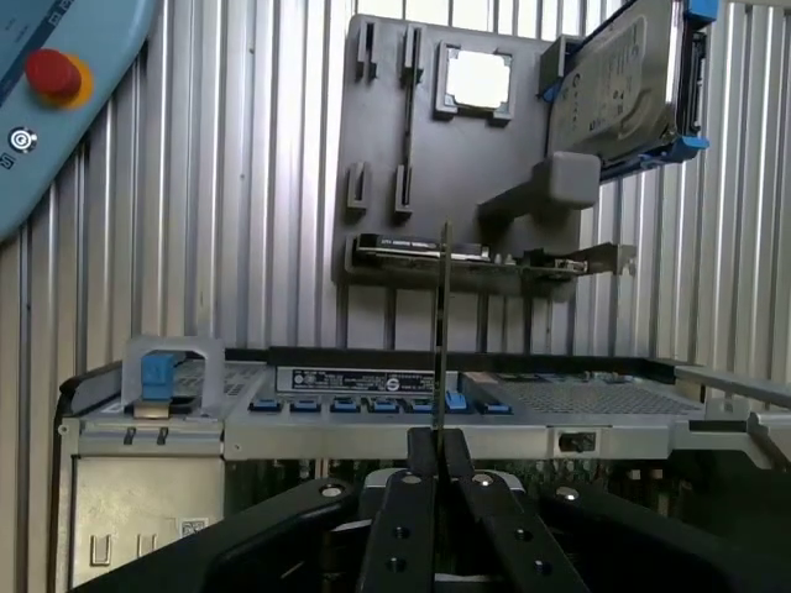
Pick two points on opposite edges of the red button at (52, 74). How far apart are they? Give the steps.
True size ≈ 2.8 cm
Edges: (48, 94), (58, 52)
Apparent size = √((58 − 48)² + (94 − 52)²) = 43 px
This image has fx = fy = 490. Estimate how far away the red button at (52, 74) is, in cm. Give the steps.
Depth = focal length × true size / apparent size = 490 × 2.8 / 43 = 31.9 cm
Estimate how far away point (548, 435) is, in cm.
24.3
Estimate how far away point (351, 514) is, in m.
0.100
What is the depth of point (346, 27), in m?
0.391
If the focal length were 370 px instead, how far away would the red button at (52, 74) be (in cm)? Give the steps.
Depth = focal length × true size / apparent size = 370 × 2.8 / 43 = 24.1 cm
